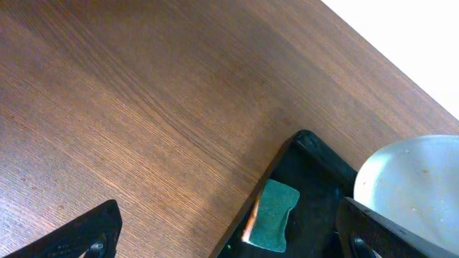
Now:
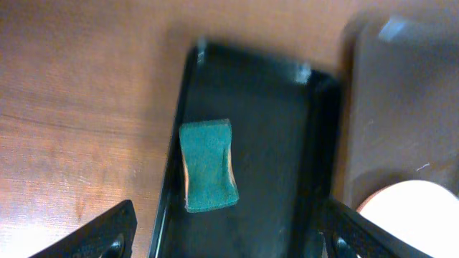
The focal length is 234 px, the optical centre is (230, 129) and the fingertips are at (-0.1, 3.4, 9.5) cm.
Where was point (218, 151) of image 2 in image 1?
[285, 209]
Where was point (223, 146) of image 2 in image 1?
[288, 207]
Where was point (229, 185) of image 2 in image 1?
[282, 237]
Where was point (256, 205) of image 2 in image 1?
out of view
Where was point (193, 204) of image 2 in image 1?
[253, 240]
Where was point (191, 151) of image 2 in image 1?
[267, 199]
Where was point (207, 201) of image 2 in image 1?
[264, 241]
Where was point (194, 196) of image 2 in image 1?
[257, 233]
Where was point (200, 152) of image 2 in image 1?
[272, 203]
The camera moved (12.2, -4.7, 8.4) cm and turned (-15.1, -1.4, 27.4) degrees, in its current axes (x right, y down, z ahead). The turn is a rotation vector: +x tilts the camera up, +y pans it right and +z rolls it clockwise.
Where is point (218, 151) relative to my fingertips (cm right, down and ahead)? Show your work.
In image 1: (285, 209)
Lens distortion: small
With the camera's turn undone = (285, 209) rotated by (15.1, 1.4, -27.4) degrees = (304, 113)
Parallax in x = 304 - 218 = 86 px
Pixels from centre = 304 - 230 = 74 px
Depth = (focal length * move right - pixels from centre * move ahead) / parallax = (234 * 12.2 - 74 * 8.4) / 86 = (2854.8 - 621.6) / 86 = 2233.2 / 86 = 26.0 cm
Right of the camera = (x - centre x) * depth / focal length = (218 - 230) * 26.0 / 234 = -1.3 cm
Down from the camera = (y - centre y) * depth / focal length = (151 - 129) * 26.0 / 234 = 2.4 cm
From the fingertips = (right, down, depth) - fingertips = (-1.3, 2.4, 26.0) - (-0.1, 3.4, 9.5) = (-1.2, -1.0, 16.5) cm
If I closed now, would that point be between the fingertips? no
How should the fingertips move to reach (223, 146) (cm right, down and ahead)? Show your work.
In image 1: (288, 207)
Lens distortion: small
With the camera's turn undone = (288, 207) rotated by (15.1, 1.4, -27.4) degrees = (306, 110)
Parallax in x = 306 - 223 = 83 px
Pixels from centre = 306 - 230 = 76 px
Depth = (focal length * move right - pixels from centre * move ahead) / parallax = (234 * 12.2 - 76 * 8.4) / 83 = (2854.8 - 638.4) / 83 = 2216.4 / 83 = 26.7 cm
Right of the camera = (x - centre x) * depth / focal length = (223 - 230) * 26.7 / 234 = -0.8 cm
Down from the camera = (y - centre y) * depth / focal length = (146 - 129) * 26.7 / 234 = 1.9 cm
From the fingertips = (right, down, depth) - fingertips = (-0.8, 1.9, 26.7) - (-0.1, 3.4, 9.5) = (-0.7, -1.5, 17.2) cm
If I closed now, would that point be between the fingertips? no
